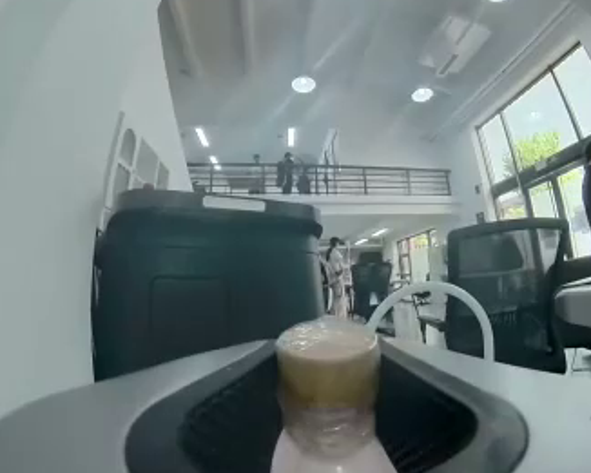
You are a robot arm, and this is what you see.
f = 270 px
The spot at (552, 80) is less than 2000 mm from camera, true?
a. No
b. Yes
a
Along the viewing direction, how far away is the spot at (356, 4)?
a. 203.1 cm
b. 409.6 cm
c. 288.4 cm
b
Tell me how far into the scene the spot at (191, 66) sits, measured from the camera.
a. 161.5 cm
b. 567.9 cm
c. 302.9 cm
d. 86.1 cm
b
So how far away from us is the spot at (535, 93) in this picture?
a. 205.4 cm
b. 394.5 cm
b
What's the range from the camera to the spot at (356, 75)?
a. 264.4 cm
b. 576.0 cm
b
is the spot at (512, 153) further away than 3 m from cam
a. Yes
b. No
a
